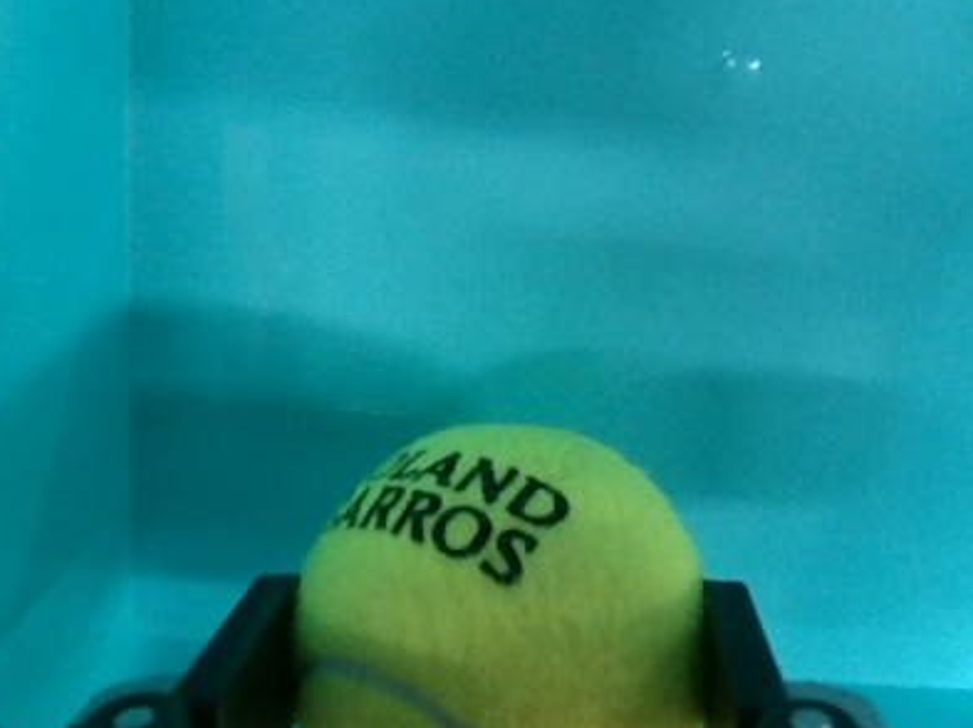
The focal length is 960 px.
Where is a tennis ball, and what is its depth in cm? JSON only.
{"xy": [501, 612], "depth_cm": 12.3}
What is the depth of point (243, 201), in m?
0.184
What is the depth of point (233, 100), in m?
0.175
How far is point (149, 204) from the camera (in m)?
0.182
